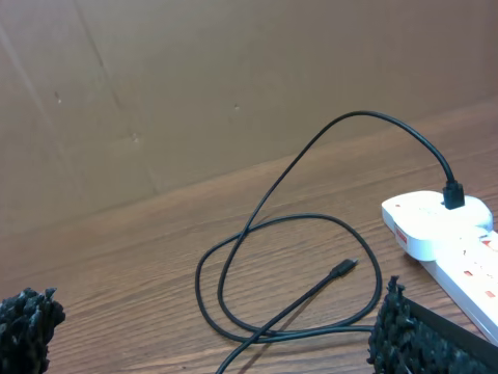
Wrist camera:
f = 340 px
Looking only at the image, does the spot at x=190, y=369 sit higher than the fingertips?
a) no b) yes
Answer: a
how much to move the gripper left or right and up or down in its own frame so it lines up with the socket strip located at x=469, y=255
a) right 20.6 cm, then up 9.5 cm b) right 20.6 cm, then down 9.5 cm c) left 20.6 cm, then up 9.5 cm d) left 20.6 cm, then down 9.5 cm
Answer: b
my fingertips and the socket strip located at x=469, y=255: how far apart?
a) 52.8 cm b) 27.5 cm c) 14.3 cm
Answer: b
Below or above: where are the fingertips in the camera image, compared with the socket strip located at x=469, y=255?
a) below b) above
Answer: a
